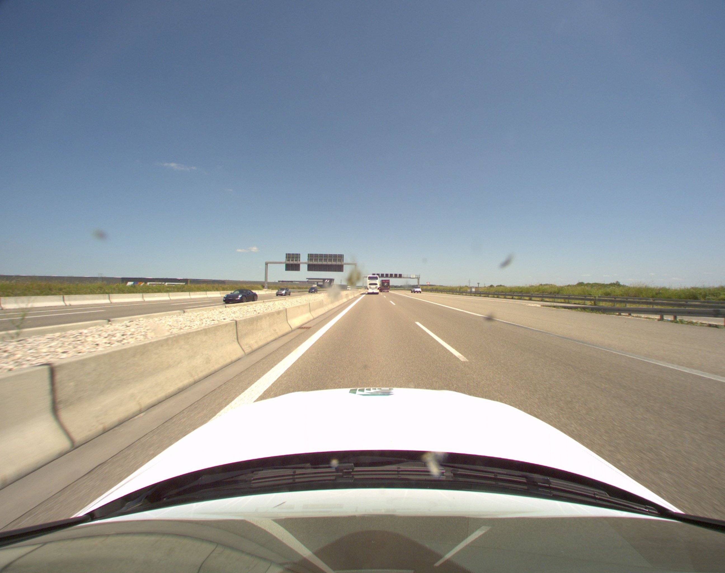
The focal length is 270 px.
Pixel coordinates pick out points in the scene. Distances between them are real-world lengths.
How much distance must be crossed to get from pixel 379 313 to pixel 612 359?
11.7m

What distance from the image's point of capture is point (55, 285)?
2338 centimetres

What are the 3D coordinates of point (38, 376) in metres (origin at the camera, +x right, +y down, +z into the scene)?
(-3.03, 0.83, 2.50)

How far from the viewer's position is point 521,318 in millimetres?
12904

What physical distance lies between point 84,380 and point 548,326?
12.5 m

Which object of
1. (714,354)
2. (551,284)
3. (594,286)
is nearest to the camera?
(714,354)

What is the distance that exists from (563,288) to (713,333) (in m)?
28.6

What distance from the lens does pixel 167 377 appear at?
13.1ft

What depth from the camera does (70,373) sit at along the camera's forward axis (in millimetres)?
2780

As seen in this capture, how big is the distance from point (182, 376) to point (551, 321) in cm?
1320

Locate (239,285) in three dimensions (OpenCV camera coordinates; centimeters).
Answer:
(-2650, 18, 5609)

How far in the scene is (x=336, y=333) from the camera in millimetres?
9123

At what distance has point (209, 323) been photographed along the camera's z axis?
597 cm

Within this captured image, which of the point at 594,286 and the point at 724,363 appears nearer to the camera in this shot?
the point at 724,363

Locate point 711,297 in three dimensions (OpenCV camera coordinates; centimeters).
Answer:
(2462, 88, 1943)

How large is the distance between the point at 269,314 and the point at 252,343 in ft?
4.97

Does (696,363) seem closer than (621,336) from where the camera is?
Yes

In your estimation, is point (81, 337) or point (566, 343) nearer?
point (81, 337)

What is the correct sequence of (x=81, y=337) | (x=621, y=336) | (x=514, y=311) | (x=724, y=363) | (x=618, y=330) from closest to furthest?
(x=81, y=337) → (x=724, y=363) → (x=621, y=336) → (x=618, y=330) → (x=514, y=311)

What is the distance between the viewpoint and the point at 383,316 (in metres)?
14.7

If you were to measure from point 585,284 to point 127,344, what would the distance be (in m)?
38.7

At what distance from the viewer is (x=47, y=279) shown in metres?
23.2

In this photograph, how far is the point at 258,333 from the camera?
7196 mm
